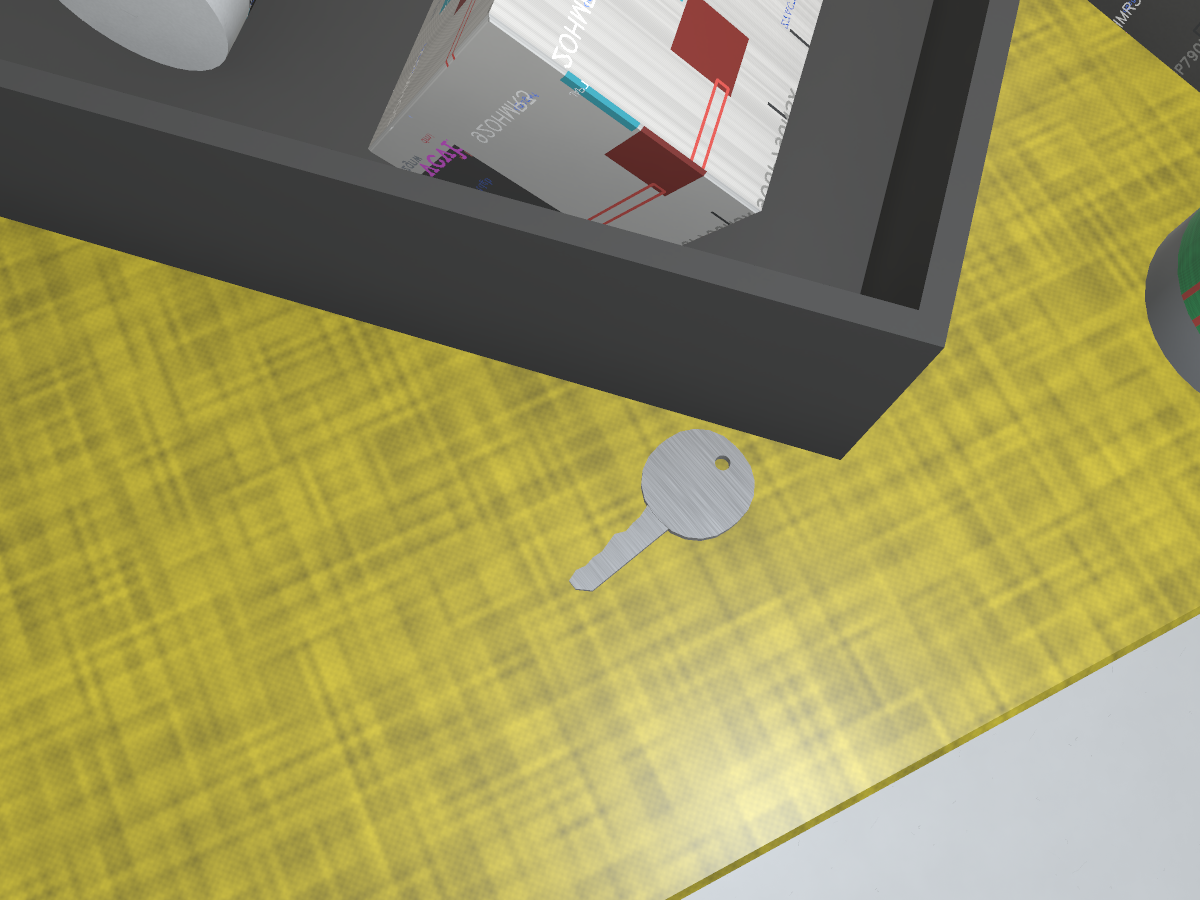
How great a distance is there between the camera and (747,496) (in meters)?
0.231

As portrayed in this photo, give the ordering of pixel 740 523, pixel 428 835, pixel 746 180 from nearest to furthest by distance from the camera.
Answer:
pixel 746 180 < pixel 428 835 < pixel 740 523

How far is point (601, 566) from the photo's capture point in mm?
227

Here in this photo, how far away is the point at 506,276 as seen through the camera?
7.62 inches

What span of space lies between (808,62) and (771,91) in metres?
0.085

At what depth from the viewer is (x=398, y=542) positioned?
0.759 feet

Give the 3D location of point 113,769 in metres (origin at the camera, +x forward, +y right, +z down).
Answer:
(0.216, -0.116, 0.076)

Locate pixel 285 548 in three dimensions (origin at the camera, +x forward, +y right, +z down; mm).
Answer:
(231, -80, 25)

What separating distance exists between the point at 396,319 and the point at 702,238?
8.7cm

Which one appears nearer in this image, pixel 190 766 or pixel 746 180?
pixel 746 180

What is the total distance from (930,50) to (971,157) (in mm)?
93

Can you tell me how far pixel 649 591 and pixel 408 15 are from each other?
0.187 m

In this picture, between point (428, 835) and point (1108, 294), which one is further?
point (1108, 294)

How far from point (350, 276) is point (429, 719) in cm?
10.9

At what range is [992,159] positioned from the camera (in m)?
0.263

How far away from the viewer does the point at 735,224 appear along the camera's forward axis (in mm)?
254

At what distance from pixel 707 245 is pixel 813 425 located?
64mm

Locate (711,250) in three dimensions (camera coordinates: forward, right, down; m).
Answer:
(0.252, 0.031, -0.055)

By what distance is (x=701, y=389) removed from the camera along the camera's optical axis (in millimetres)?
221

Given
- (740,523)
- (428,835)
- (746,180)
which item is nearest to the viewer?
(746,180)

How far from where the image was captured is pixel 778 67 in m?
0.198

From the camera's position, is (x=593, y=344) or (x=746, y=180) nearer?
(x=746, y=180)

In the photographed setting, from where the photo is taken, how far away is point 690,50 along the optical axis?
18.5 cm
